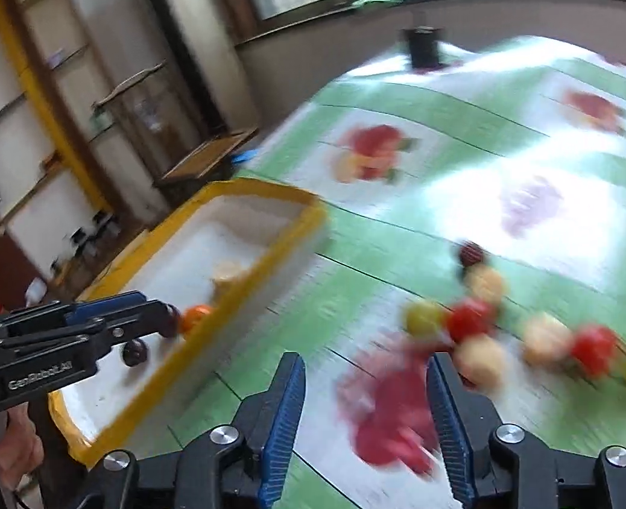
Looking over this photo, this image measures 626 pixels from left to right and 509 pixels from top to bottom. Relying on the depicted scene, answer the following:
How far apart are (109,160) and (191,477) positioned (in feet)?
7.158

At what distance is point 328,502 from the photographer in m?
0.170

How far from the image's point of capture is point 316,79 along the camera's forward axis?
1718mm

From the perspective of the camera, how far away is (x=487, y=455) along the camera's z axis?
0.217ft

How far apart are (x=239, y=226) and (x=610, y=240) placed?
35.7 cm

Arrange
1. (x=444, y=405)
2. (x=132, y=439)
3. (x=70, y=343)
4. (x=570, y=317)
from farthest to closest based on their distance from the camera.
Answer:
1. (x=132, y=439)
2. (x=570, y=317)
3. (x=70, y=343)
4. (x=444, y=405)

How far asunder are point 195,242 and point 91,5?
79.21 inches

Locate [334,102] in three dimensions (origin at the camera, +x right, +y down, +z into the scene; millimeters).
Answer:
(25, -204, 471)

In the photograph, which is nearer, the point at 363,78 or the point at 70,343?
the point at 70,343

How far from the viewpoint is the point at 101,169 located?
1762mm

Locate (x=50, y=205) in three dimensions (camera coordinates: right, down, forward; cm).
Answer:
(-144.8, -27.9, 165.7)

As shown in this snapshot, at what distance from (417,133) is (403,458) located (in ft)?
1.077

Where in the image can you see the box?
(260, 257)

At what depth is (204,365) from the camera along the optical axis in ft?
0.856

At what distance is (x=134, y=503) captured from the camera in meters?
0.060

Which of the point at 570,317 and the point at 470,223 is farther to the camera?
the point at 470,223

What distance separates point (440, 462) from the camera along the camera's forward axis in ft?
0.538

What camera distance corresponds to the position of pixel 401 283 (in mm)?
270
